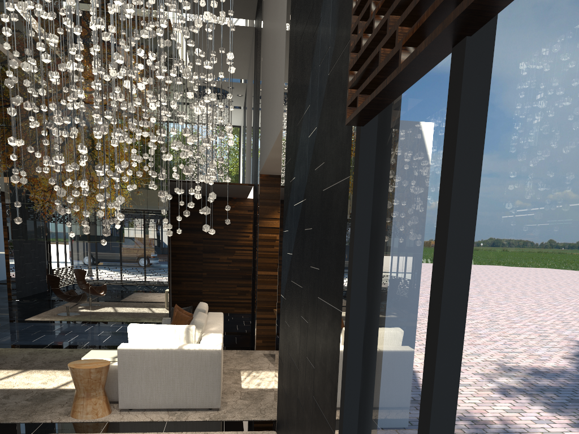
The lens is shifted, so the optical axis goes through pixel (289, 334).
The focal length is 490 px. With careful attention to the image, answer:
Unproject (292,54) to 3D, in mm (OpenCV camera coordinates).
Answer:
(20, -2200, 3836)

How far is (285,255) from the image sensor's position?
4.10m

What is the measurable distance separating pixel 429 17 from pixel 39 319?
30.3 ft

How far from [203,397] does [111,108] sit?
5153 millimetres

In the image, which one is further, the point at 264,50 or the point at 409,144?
the point at 264,50

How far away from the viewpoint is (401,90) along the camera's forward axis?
1.22 meters

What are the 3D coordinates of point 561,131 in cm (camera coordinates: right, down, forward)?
(40, -30, 72)

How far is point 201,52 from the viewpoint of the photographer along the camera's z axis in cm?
312

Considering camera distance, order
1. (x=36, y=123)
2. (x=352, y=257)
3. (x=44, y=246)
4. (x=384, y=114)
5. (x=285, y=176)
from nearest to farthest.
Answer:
(x=384, y=114) < (x=352, y=257) < (x=36, y=123) < (x=285, y=176) < (x=44, y=246)

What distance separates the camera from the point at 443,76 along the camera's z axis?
3.67 ft

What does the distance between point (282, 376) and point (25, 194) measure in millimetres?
5840

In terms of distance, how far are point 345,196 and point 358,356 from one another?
72 cm

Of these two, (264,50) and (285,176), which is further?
(264,50)

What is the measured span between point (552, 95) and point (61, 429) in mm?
4673

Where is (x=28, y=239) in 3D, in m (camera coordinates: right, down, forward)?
(-4.12, -1.50, 7.70)

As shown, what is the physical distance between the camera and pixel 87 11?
722cm

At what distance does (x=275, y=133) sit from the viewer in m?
5.06

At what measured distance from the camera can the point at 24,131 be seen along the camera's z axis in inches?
292

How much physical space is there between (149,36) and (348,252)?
6.77ft

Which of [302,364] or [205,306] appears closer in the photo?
[302,364]

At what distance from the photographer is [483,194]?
0.94m

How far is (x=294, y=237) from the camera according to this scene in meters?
3.54

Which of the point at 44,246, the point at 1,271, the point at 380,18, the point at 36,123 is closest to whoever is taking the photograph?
the point at 380,18
